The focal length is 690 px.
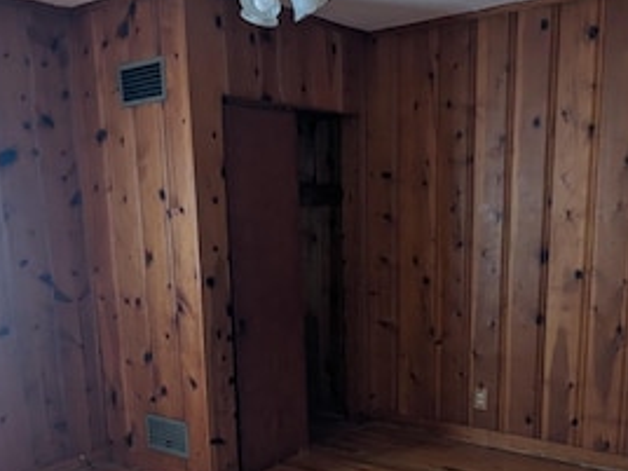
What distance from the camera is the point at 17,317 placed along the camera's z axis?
12.4ft

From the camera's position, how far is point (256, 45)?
3.98 metres

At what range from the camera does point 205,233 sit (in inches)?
143

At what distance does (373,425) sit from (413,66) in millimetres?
2365

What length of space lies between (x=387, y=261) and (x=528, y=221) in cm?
99

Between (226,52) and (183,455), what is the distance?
2.15 m

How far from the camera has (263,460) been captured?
12.7ft

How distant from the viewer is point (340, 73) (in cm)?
461

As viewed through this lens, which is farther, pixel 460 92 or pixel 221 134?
pixel 460 92

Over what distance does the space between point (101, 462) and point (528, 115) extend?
10.6 ft

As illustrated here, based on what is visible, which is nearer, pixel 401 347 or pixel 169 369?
pixel 169 369

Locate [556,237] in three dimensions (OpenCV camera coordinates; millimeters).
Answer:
(1404, 37, 4058)

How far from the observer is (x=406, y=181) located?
15.3 feet

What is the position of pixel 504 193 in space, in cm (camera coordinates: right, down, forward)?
(114, -22, 424)

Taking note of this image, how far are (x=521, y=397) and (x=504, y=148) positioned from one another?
150cm

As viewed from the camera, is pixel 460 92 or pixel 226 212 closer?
pixel 226 212

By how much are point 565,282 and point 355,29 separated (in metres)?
2.08

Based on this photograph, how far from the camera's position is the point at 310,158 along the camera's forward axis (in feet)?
16.3

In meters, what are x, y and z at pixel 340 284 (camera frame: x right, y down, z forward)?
(0.19, 0.37, 4.95)

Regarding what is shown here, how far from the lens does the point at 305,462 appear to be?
13.1ft

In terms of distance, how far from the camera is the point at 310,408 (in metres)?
5.07
